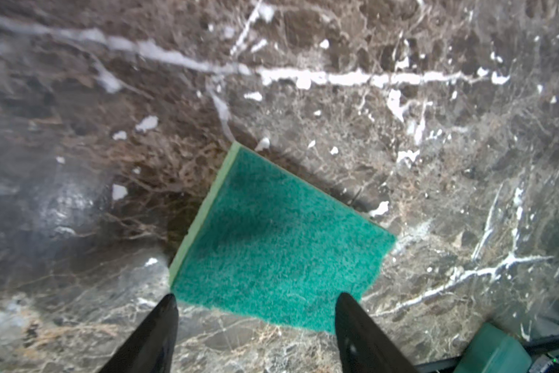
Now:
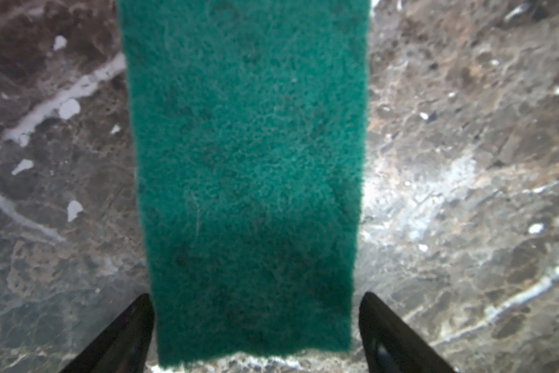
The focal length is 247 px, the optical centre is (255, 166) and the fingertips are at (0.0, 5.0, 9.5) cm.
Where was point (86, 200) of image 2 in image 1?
[274, 143]
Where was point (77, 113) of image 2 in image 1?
[306, 89]
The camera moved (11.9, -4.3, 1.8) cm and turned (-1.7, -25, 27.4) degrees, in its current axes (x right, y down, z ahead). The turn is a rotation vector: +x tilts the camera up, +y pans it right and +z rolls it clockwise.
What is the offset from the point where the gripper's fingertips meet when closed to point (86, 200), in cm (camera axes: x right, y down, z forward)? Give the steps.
Match in image 1: (274, 143)
Lens distortion: small
Corrected for the turn = (274, 143) rotated by (1.7, 25, -27.4) degrees = (372, 97)
Parallax in x = 372 − 86 = 286 px
Pixels from centre = 372 − 255 = 117 px
Depth = (focal length × move right − pixels from centre × move ahead) / parallax = (247 × 11.9 − 117 × 1.8) / 286 = (2939.3 − 210.6) / 286 = 2728.7 / 286 = 9.5 cm
Right of the camera = (x − centre x) × depth / focal length = (86 − 255) × 9.5 / 247 = -6.5 cm
Down from the camera = (y − centre y) × depth / focal length = (200 − 166) × 9.5 / 247 = 1.3 cm
Offset = (right, down, depth) − fingertips = (-6.5, 1.3, 9.5) − (0.0, 5.0, 9.5) = (-6.5, -3.7, 0.0) cm
Would closing now pinch that exact spot? no
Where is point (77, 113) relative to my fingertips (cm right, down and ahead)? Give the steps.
Match in image 1: (306, 89)
Lens distortion: small
Corrected for the turn = (306, 89) rotated by (1.7, 25, -27.4) degrees = (379, 21)
Parallax in x = 379 − 77 = 302 px
Pixels from centre = 379 − 255 = 124 px
Depth = (focal length × move right − pixels from centre × move ahead) / parallax = (247 × 11.9 − 124 × 1.8) / 302 = (2939.3 − 223.2) / 302 = 2716.1 / 302 = 9.0 cm
Right of the camera = (x − centre x) × depth / focal length = (77 − 255) × 9.0 / 247 = -6.5 cm
Down from the camera = (y − centre y) × depth / focal length = (113 − 166) × 9.0 / 247 = -1.9 cm
Offset = (right, down, depth) − fingertips = (-6.5, -1.9, 9.0) − (0.0, 5.0, 9.5) = (-6.5, -6.9, -0.5) cm
Would closing now pinch that exact spot? no
